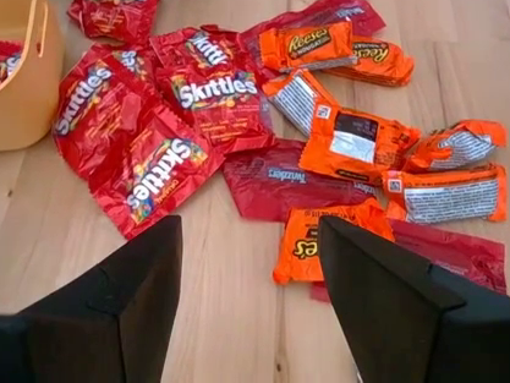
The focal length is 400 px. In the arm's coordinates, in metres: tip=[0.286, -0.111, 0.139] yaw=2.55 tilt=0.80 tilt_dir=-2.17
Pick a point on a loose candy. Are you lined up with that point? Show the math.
Loose candy: pixel (191, 126)
Going straight down, the gripper lands at: (235, 304)
Offset right in the picture ≈ -0.030 m
Offset up in the picture ≈ 0.116 m
Picture right, in the arm's axes = (cos(yaw), sin(yaw)) = (cos(2.55), sin(2.55)) = (-0.830, 0.558)
Picture up, in the arm's axes = (-sin(yaw), cos(yaw)) = (-0.558, -0.830)
Move = offset right × picture right + offset up × picture up = -0.030 × (-0.830, 0.558) + 0.116 × (-0.558, -0.830) = (-0.040, -0.113) m
Target = tip + move = (0.286, -0.111) + (-0.040, -0.113) = (0.246, -0.224) m
Length of the move = √((-0.040)² + (-0.113)²) = 0.120 m
Lined up (within 0.02 m)? 0.120 ≥ 0.02, so no
